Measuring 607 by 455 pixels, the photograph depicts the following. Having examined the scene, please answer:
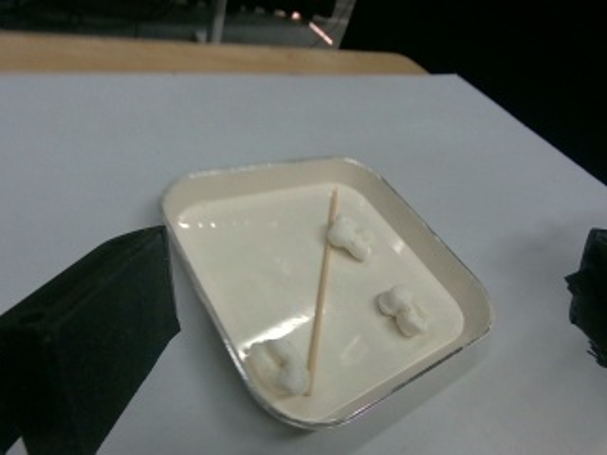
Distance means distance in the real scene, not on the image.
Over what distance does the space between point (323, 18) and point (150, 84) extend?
241.5 cm

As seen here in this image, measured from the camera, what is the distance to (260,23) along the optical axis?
2148 mm

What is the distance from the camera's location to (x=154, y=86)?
314 millimetres

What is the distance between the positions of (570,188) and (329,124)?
0.271 metres

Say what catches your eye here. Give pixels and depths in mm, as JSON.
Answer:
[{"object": "tray", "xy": [243, 256], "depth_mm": 220}, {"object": "skewer", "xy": [321, 285], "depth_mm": 220}]

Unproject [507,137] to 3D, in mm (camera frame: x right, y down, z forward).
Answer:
(237, -105, 460)

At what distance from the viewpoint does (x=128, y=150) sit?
0.837 ft

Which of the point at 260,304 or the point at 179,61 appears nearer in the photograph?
the point at 260,304

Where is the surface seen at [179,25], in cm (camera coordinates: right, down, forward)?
(-53.1, -87.1, 179.9)

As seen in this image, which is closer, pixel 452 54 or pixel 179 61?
pixel 179 61

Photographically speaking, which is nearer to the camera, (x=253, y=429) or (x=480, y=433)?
(x=253, y=429)

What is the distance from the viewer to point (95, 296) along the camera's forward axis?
0.065 m

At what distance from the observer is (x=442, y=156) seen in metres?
0.374

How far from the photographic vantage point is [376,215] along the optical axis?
0.911 ft

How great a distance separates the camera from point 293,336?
19.5 centimetres

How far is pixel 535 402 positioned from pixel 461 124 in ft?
1.043

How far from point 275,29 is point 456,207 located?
210.9 centimetres

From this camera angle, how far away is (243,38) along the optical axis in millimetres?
1945
